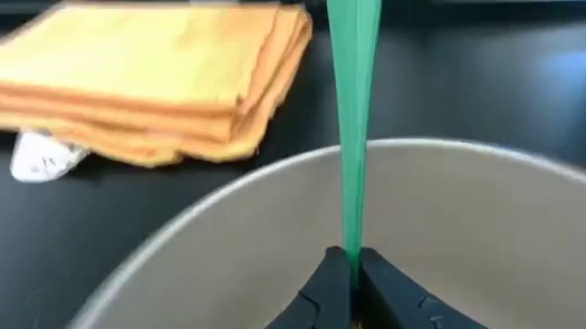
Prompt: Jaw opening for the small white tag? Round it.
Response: Approximately 4 centimeters

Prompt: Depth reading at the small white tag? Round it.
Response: Approximately 23 centimeters

